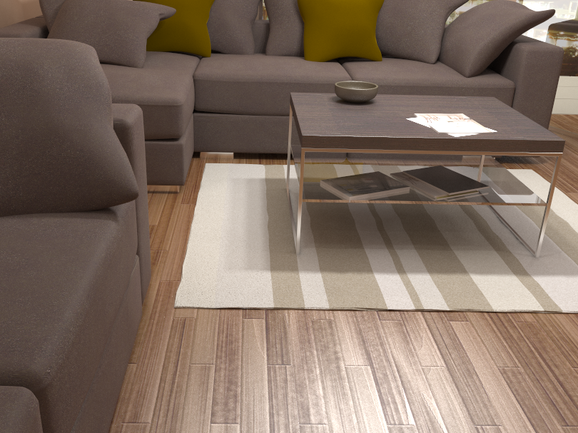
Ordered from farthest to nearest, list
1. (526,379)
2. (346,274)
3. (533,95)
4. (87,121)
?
(533,95) > (346,274) > (526,379) > (87,121)

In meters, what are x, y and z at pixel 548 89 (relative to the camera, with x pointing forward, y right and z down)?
(4.06, 1.62, -0.80)

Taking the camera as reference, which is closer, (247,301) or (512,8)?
(247,301)

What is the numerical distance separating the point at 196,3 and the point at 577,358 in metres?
3.46

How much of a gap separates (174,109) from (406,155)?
1259 mm

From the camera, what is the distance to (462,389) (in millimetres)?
2021

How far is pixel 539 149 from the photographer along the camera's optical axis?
2725mm

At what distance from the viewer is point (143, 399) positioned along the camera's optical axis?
6.23 feet

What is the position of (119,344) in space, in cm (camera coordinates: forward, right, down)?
(181, -49, 37)

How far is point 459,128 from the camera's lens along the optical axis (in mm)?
2803

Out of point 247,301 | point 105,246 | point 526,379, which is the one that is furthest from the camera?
point 247,301

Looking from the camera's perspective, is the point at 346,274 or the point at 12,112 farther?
the point at 346,274

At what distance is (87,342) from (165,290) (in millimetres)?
1114

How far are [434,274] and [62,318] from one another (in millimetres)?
1796

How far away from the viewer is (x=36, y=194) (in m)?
1.73

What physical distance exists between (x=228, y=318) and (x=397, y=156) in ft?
4.93

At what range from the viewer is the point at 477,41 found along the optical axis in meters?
4.03

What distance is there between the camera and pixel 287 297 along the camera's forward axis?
250 centimetres

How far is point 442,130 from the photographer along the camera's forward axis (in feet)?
9.09

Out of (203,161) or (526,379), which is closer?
(526,379)

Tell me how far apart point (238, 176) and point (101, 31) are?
48.2 inches

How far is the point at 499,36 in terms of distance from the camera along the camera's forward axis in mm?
3995

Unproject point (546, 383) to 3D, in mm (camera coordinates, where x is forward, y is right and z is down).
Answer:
(2075, 833, 542)
